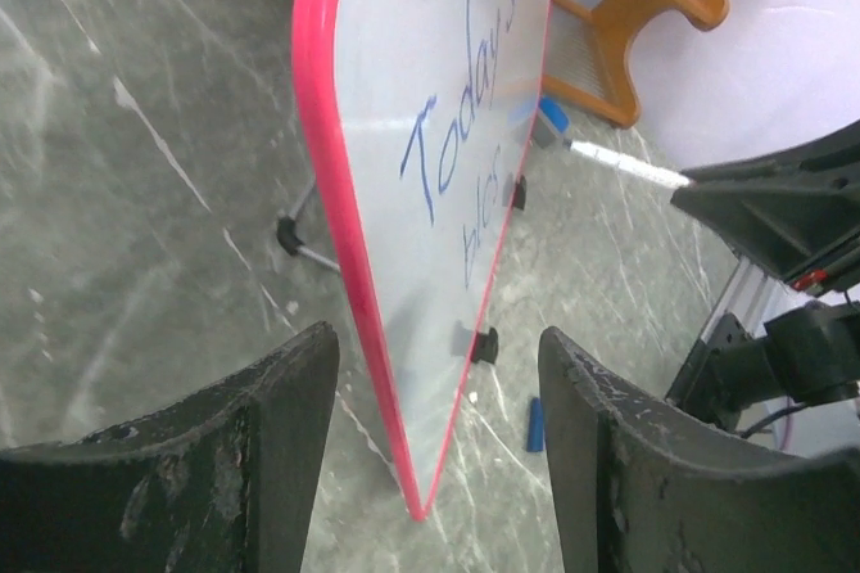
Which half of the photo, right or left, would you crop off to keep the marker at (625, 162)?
left

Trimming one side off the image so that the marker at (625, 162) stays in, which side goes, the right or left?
left

